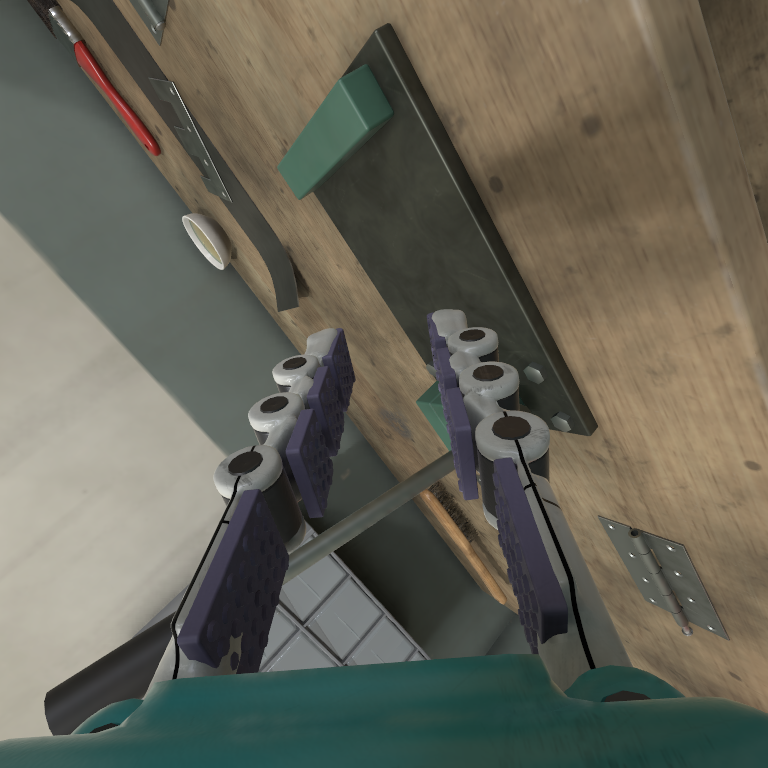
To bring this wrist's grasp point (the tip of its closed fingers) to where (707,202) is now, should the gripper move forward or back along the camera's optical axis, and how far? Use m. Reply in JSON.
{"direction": "forward", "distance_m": 0.027}

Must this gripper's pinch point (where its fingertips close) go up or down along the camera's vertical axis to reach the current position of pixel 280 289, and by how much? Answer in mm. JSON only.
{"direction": "up", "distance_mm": 116}

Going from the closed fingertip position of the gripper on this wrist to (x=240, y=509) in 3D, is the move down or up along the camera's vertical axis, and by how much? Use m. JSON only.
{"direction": "down", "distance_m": 0.029}

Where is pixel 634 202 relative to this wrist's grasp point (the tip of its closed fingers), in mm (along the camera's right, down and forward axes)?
(108, -76, 45)

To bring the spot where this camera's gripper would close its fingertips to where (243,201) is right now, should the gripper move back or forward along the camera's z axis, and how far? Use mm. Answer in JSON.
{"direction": "forward", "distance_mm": 351}

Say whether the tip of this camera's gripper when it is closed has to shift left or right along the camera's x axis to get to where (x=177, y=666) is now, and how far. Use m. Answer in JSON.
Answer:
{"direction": "left", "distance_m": 0.033}

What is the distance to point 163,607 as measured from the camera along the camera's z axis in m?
0.686

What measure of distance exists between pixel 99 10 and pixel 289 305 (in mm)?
337

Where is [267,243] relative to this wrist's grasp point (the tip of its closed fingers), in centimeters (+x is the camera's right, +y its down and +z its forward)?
(-14.1, -16.4, 38.2)

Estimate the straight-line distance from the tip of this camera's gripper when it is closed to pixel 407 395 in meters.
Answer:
0.390

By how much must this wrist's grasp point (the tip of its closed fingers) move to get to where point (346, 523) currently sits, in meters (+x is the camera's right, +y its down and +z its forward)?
(-0.023, 0.085, 0.107)

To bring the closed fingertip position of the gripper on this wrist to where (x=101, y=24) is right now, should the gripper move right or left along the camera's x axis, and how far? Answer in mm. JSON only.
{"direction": "left", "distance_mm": 294}

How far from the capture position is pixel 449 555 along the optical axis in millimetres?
948

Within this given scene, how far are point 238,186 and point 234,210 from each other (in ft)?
0.197

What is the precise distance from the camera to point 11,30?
0.567 metres

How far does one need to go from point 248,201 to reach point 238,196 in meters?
0.021

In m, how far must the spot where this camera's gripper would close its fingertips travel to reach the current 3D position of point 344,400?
0.018

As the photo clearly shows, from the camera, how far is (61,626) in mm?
624

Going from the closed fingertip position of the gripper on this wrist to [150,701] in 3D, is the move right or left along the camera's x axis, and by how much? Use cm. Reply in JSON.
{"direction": "left", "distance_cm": 2.7}

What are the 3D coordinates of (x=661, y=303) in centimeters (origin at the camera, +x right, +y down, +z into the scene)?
(13.6, -3.9, 21.8)
